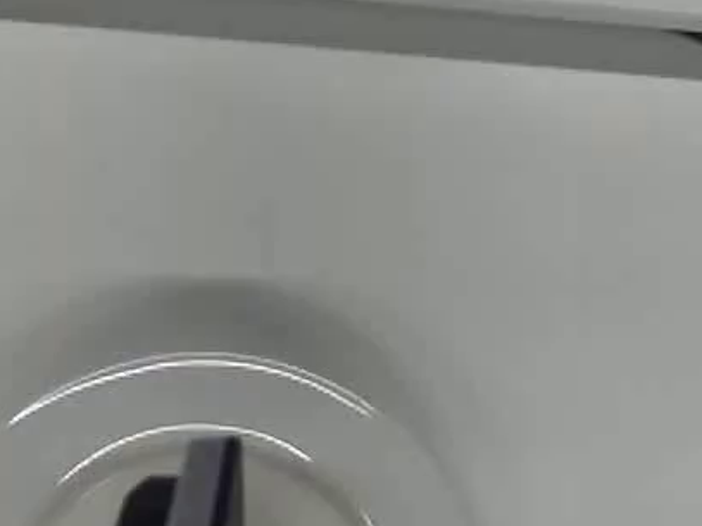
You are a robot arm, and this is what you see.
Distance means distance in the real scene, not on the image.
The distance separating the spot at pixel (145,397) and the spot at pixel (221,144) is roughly 4.6 inches.
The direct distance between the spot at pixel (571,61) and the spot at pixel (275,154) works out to 5.6 inches.
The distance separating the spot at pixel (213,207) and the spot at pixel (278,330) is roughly 2.4 inches.
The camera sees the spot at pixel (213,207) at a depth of 20.7 inches.
